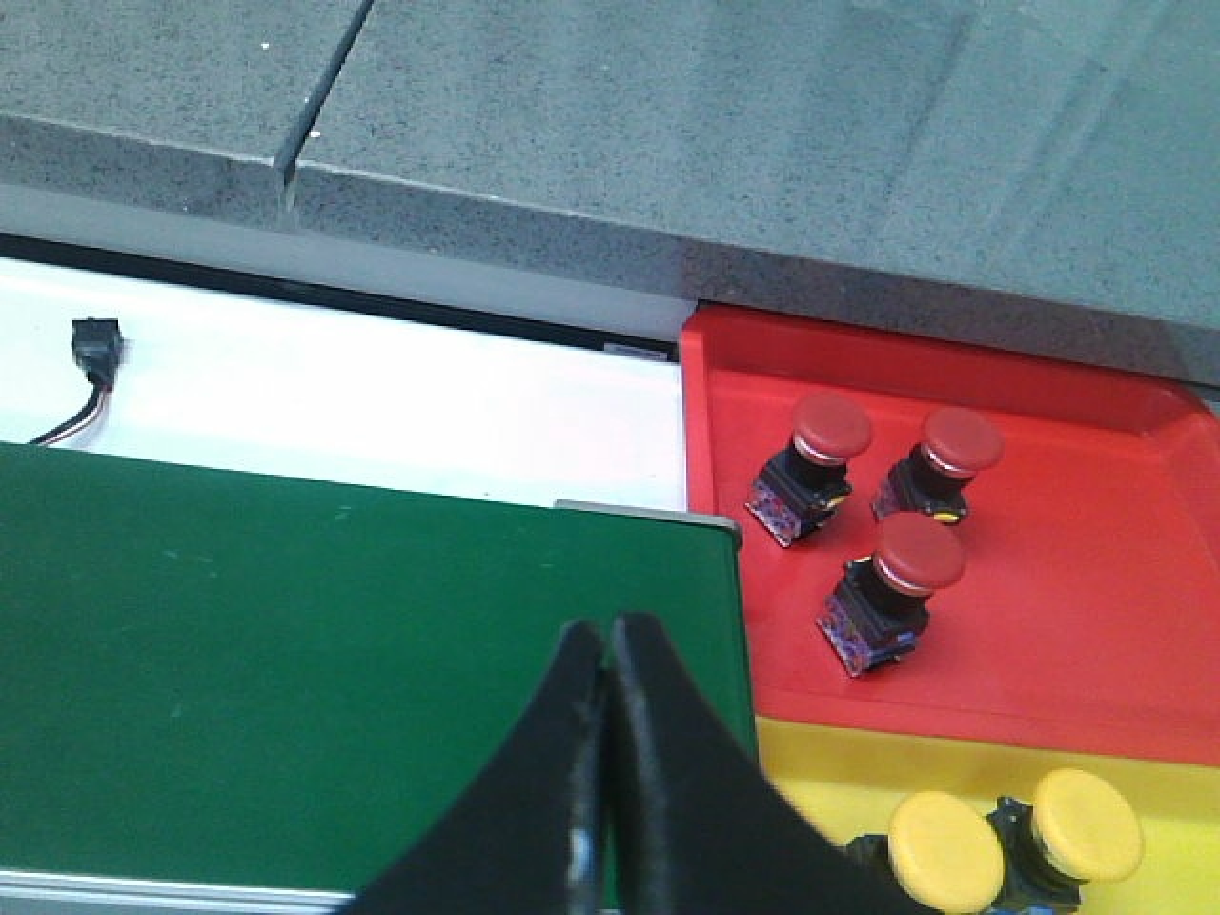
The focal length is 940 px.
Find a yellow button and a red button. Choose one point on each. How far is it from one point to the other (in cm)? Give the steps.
Yellow button: pixel (946, 858), depth ≈ 30.2 cm
Red button: pixel (832, 429), depth ≈ 42.8 cm
Offset across the image ≈ 13.8 cm
Depth offset = 42.8 − 30.2 = 12.6 cm
Straight-line distance = √(offset across the image² + depth offset²) = √(13.8² + 12.6²) = 18.7 cm
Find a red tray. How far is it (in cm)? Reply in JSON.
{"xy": [1074, 639], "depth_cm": 46.8}
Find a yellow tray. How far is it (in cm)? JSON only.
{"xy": [845, 776], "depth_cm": 39.2}
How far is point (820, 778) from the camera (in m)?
0.39
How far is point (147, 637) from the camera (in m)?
0.31
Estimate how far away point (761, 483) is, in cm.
46.9
